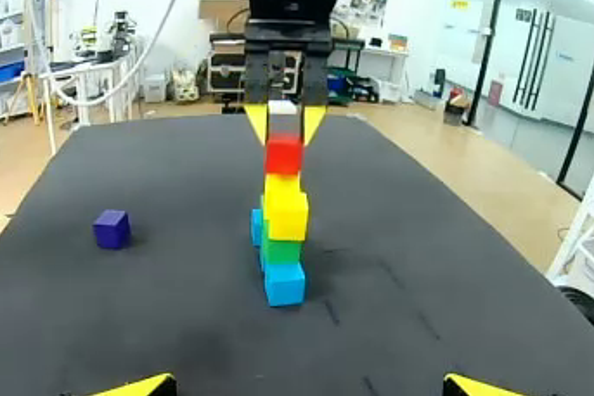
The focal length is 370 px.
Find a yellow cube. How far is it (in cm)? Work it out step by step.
Position in the image: (286, 208)
Edges: (285, 192), (285, 241)
Size in pixels = 241 - 192 = 49 px
Actual size ~ 4.0 cm
Depth = focal length * actual size / size in pixels = 370 * 4.0 / 49 = 30.2 cm
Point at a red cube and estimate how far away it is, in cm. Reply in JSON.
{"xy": [283, 147], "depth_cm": 30.0}
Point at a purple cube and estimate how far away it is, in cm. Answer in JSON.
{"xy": [113, 225], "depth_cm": 33.7}
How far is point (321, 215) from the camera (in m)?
0.459
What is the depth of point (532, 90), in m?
3.181
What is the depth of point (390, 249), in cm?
41.2
